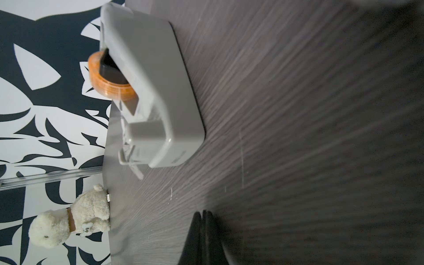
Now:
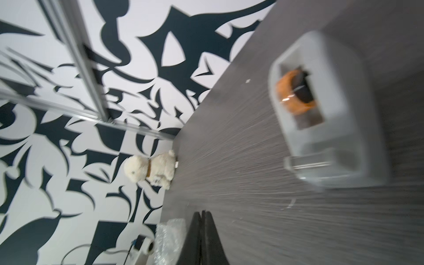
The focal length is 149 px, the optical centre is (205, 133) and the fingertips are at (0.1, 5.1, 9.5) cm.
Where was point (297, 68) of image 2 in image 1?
[105, 48]
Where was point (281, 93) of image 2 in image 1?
[96, 79]
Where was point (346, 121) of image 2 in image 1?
[148, 90]
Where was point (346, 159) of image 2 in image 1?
[153, 131]
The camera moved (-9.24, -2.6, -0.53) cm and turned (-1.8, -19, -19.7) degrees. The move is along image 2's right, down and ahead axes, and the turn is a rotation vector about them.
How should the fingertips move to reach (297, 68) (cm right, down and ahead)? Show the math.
Same point in image 1: (105, 48)
Lens distortion: small
With the camera's turn undone = (105, 48) rotated by (1.8, 19, 19.7) degrees = (193, 34)
Disparity in x = 193 - 297 = -104 px
Pixels from centre = 193 - 205 = -12 px
Depth = (focal length * move right - pixels from centre * move ahead) / disparity = (149 * (-9.24) - (-12) * (-0.53)) / (-104) = (-1376.76 - 6.36) / (-104) = -1383.12 / (-104) = 13.3 cm
Right of the camera ~ 8.3 cm
Down from the camera ~ -5.5 cm
From the fingertips = (right, down, depth) - fingertips = (8.3, -5.5, 13.3) - (0.1, 5.1, 9.5) = (8.2, -10.6, 3.8) cm
Between the fingers? no
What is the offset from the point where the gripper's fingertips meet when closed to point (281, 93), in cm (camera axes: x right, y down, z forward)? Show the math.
Same point in image 1: (96, 79)
Lens distortion: small
With the camera's turn undone = (96, 79) rotated by (1.8, 19, 19.7) degrees = (178, 60)
Disparity in x = 178 - 281 = -103 px
Pixels from centre = 178 - 205 = -27 px
Depth = (focal length * move right - pixels from centre * move ahead) / disparity = (149 * (-9.24) - (-27) * (-0.53)) / (-103) = (-1376.76 - 14.31) / (-103) = -1391.07 / (-103) = 13.5 cm
Right of the camera ~ 7.0 cm
Down from the camera ~ -3.4 cm
From the fingertips = (right, down, depth) - fingertips = (7.0, -3.4, 13.5) - (0.1, 5.1, 9.5) = (6.9, -8.5, 4.0) cm
Between the fingers? no
